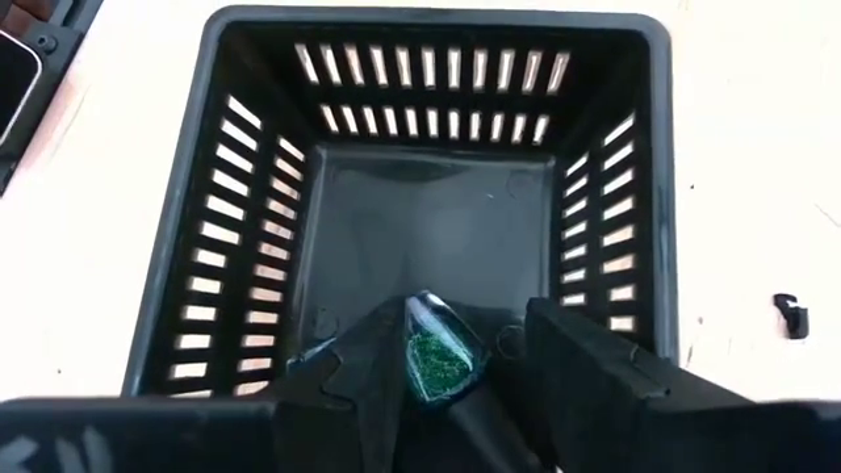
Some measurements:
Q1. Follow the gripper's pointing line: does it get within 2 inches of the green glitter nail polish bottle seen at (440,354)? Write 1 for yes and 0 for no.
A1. 1

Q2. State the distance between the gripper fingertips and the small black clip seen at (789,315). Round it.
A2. 10 centimeters

